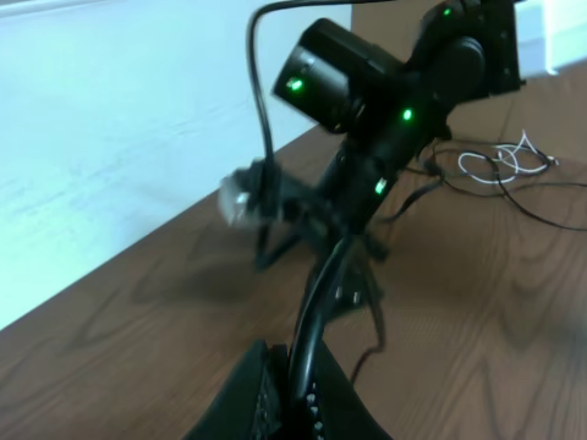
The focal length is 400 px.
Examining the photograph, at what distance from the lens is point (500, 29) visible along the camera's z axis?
0.797 feet

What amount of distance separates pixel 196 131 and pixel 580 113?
78.3cm

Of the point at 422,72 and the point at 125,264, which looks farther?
the point at 125,264

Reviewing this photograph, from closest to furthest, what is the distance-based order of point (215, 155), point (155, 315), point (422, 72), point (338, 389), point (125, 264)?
point (338, 389) → point (422, 72) → point (155, 315) → point (125, 264) → point (215, 155)

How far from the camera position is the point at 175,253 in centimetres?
64.6

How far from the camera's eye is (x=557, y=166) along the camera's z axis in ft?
2.854

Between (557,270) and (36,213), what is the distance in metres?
0.753

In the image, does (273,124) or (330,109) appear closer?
(330,109)

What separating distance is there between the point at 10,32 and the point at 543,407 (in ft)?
2.368

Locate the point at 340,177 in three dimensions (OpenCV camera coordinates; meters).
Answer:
(0.037, -0.033, 0.312)

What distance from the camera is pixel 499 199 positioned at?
30.19 inches

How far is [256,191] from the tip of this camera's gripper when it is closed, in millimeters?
197

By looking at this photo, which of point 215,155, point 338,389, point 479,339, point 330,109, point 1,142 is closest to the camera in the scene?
point 338,389

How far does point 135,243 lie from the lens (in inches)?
26.24

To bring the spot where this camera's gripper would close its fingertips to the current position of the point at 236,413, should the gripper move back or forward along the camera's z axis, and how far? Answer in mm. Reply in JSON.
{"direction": "back", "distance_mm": 35}

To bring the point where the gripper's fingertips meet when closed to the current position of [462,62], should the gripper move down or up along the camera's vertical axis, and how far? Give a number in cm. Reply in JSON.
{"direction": "up", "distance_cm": 13.3}

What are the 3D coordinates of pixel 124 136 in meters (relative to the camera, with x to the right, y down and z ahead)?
(-0.254, -0.126, 0.591)

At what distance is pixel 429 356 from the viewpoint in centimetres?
48.9

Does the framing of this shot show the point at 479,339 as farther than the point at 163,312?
No

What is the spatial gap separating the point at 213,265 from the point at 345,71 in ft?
1.367

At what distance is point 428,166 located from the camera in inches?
34.21

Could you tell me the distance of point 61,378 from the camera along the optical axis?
46.5 cm

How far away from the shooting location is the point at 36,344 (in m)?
0.502

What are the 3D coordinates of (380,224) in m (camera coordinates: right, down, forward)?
(0.155, 0.008, 0.708)

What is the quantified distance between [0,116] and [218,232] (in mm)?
348

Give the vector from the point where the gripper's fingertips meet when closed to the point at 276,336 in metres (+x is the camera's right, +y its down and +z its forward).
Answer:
(-0.019, 0.117, 0.418)

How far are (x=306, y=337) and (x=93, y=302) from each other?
0.564 m
